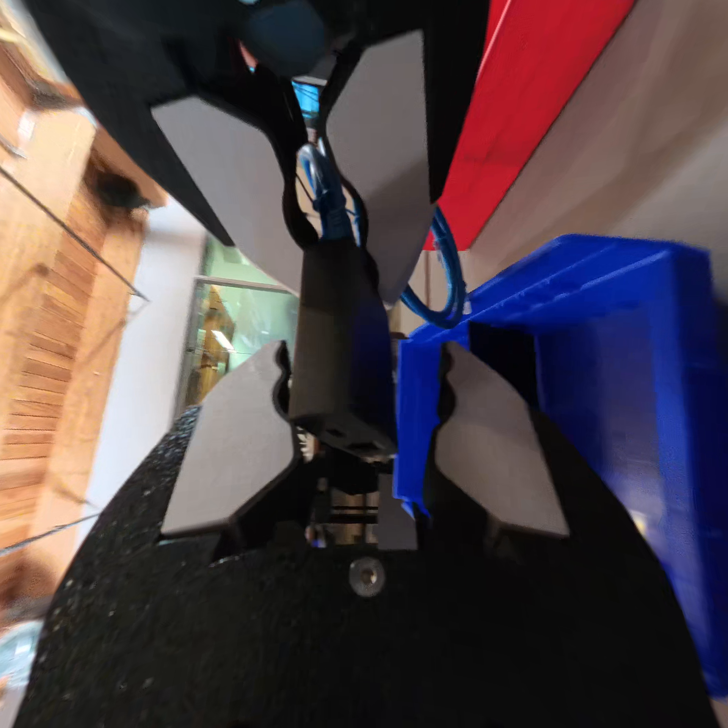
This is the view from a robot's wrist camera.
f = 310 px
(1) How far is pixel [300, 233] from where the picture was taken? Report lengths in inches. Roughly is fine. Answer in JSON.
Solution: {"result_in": 4}
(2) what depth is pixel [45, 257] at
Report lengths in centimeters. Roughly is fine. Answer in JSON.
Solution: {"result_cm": 247}
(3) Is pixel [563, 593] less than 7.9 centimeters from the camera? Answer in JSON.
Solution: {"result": true}
